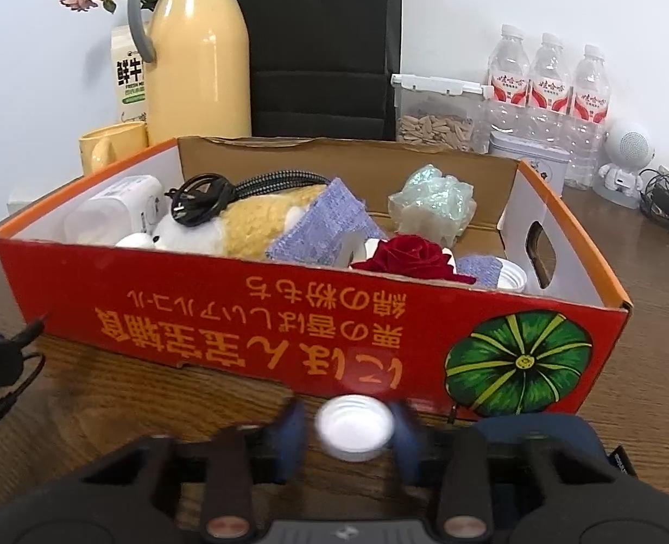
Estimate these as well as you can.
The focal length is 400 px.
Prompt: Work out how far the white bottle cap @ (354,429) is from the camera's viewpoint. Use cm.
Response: 13.7 centimeters

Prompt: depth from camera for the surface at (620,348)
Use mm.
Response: 210 millimeters

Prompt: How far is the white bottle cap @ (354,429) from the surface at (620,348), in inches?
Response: 7.6 inches

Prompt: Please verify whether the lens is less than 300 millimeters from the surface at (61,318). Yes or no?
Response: Yes

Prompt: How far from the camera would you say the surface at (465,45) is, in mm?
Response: 522 millimeters

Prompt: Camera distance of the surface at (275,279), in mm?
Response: 145 millimeters

